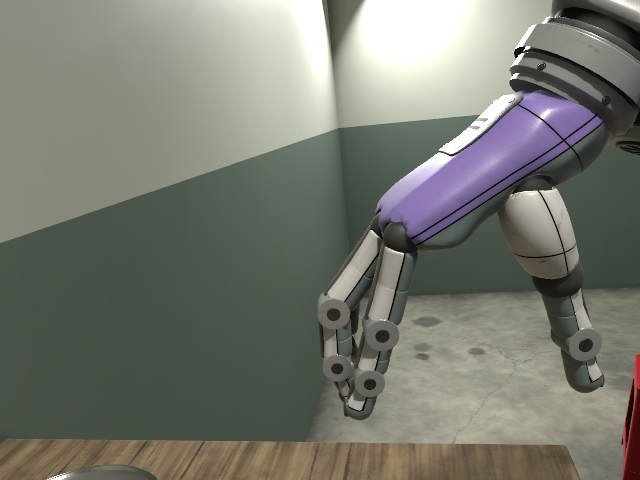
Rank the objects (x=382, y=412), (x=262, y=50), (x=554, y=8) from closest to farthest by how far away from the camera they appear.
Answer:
(x=554, y=8)
(x=262, y=50)
(x=382, y=412)

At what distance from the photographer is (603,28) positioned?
235mm

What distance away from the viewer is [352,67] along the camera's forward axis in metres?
3.37

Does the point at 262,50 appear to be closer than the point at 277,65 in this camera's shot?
Yes

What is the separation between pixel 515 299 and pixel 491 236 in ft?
1.33

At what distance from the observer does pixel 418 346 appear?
287.8 centimetres

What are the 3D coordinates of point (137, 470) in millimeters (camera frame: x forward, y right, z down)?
(504, -163, 206)

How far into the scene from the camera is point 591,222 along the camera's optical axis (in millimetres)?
3345

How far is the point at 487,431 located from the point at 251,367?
3.380ft

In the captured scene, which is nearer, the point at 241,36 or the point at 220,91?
the point at 220,91

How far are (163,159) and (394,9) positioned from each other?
254.7cm

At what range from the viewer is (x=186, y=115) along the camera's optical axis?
123.2 centimetres

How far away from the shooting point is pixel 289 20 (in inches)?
90.23

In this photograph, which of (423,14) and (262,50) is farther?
(423,14)

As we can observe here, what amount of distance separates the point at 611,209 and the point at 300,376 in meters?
2.25

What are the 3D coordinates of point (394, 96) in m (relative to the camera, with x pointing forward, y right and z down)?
(3.366, 0.444, -0.855)

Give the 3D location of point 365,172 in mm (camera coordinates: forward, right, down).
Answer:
(3502, 282, -418)

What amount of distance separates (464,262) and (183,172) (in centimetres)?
263.3

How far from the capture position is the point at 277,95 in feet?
6.66

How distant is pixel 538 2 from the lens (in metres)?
3.12

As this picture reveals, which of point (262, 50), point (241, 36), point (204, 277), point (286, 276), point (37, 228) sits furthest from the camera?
point (286, 276)

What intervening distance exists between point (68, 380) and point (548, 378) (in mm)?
2155

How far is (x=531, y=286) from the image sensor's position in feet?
11.46
